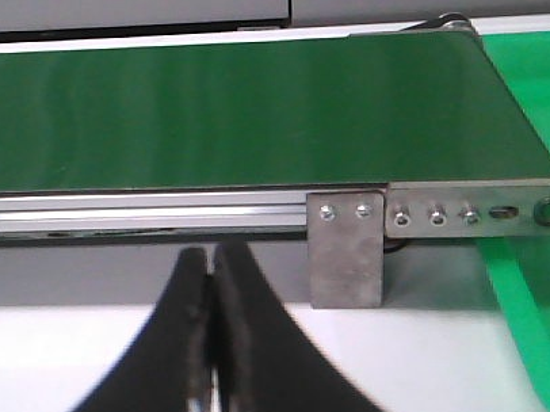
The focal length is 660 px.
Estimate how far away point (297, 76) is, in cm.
37.1
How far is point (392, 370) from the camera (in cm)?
28.6
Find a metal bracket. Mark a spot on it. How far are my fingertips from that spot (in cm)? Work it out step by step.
Where the fingertips would meet: at (220, 295), depth ≈ 11.7 cm
Metal bracket: at (344, 222), depth ≈ 29.1 cm
Ahead = object depth - fingertip depth = 29.1 - 11.7 = 17.4 cm
Right of the fingertips ≈ 5.5 cm
Down from the fingertips ≈ 1.5 cm
Total distance = sqrt(ahead^2 + right^2 + down^2) = sqrt(17.4^2 + 5.5^2 + 1.5^2) = 18.3 cm
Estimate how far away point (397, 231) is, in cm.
28.7
